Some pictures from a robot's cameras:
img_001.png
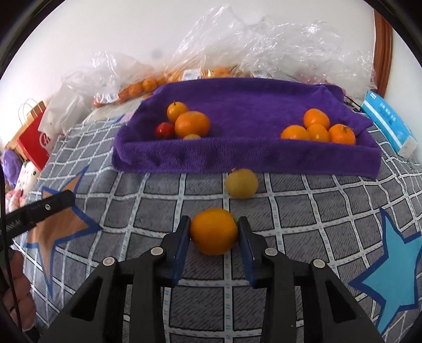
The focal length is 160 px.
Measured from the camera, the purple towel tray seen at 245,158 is 15 cm away.
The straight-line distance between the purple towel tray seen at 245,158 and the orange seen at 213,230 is 8 cm.
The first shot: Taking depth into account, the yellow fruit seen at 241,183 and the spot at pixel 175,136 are 11 cm apart.
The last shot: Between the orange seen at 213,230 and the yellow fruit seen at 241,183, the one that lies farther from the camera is the yellow fruit.
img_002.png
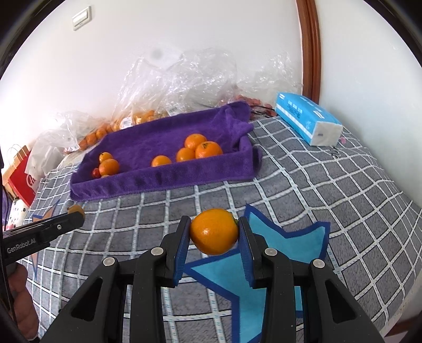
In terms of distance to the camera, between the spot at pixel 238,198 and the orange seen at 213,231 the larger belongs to the spot at pixel 238,198.
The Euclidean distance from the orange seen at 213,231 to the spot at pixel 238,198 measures 11 cm.
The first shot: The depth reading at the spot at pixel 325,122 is 17 cm.
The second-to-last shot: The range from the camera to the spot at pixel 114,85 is 29 cm.
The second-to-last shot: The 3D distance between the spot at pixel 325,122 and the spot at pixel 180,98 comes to 24 cm.
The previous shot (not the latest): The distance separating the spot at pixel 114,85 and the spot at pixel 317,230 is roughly 45 cm.
